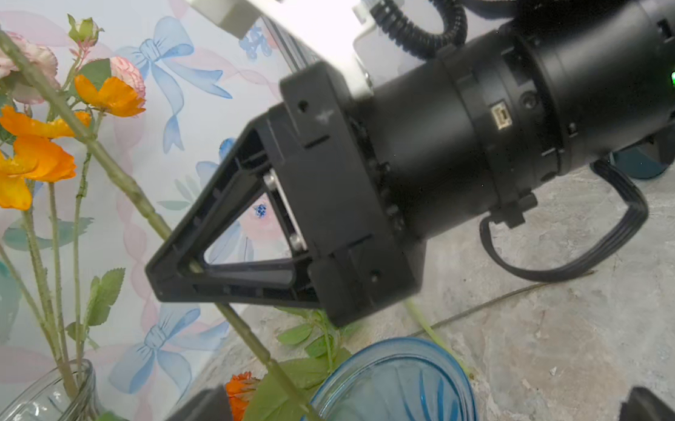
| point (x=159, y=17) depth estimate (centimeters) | 69.3 |
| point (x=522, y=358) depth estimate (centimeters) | 41.0 |
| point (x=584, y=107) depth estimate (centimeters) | 11.0 |
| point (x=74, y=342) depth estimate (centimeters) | 42.2 |
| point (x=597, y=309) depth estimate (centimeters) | 39.6 |
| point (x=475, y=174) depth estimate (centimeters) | 12.2 |
